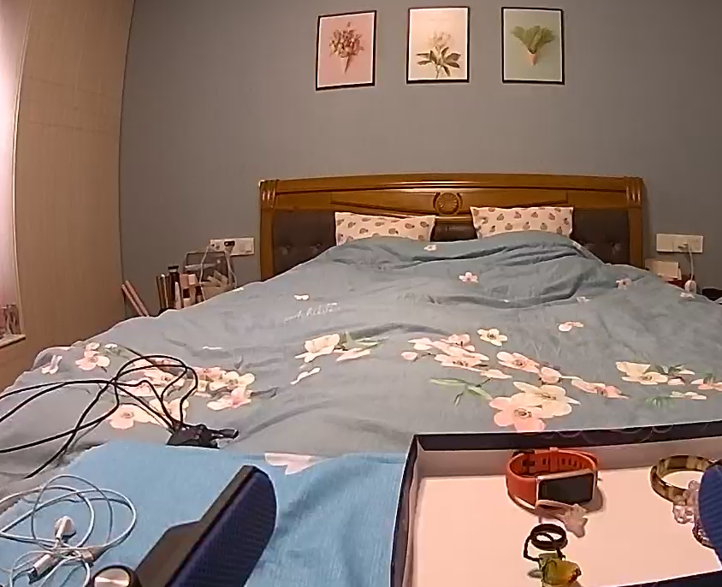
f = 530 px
Of the headboard at pixel column 449, row 198 and the orange watch at pixel column 553, row 477, the lower depth value goes to the orange watch.
From where the picture was taken, the dark blue box tray at pixel column 400, row 536 is about 0.27 m away.
Depth-wise, of the spot at column 290, row 223 and the spot at column 700, row 407, the nearer is the spot at column 700, row 407.
The spot at column 447, row 572 appears at a camera distance of 0.27 m.
Between the spot at column 430, row 207 and the spot at column 675, row 396, the one closer to the camera is the spot at column 675, row 396.
The distance from the camera to the spot at column 593, row 87 is 2.18 m.
The picture puts the spot at column 370, row 125 at a depth of 2.43 m.
The 3D distance between the headboard at pixel column 449, row 198 and the orange watch at pixel column 553, row 477 comes to 2.09 m.
